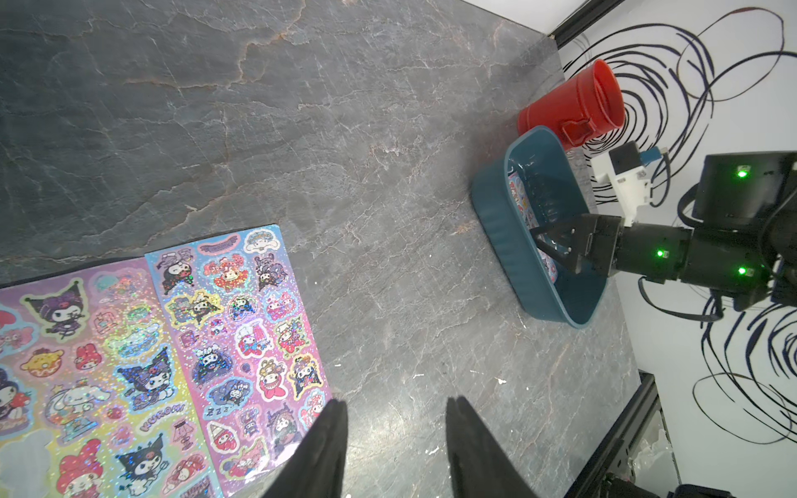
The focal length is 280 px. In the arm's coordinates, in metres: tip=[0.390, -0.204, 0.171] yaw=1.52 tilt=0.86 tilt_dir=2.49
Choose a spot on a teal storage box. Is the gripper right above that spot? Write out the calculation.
Teal storage box: at (563, 198)
Where the gripper would land: (287, 355)
Error right in the picture ≈ 0.382 m
Error up in the picture ≈ 0.193 m
Picture right, in the arm's axes = (cos(yaw), sin(yaw)) = (cos(1.52), sin(1.52)) = (0.051, 0.999)
Picture up, in the arm's axes = (-sin(yaw), cos(yaw)) = (-0.999, 0.051)
Move = error right × picture right + error up × picture up = 0.382 × (0.051, 0.999) + 0.193 × (-0.999, 0.051) = (-0.173, 0.391) m
Goal = tip + move = (0.390, -0.204) + (-0.173, 0.391) = (0.217, 0.187) m
Distance to move = √((-0.173)² + 0.391²) = 0.428 m
Lined up (within 0.02 m)? 0.428 ≥ 0.02, so no
